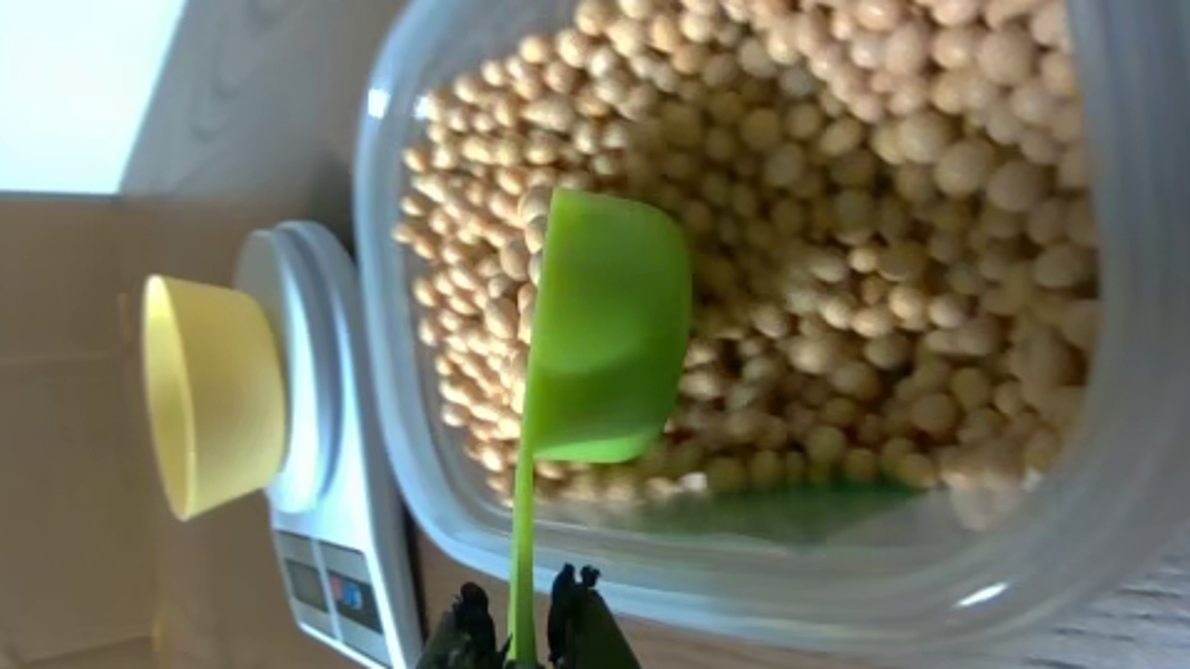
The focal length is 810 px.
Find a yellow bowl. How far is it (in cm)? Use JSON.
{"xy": [212, 356], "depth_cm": 34.8}
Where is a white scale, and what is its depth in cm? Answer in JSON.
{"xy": [334, 493], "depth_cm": 37.5}
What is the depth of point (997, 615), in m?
0.074
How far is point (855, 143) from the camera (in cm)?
11.5
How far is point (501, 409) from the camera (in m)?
0.171
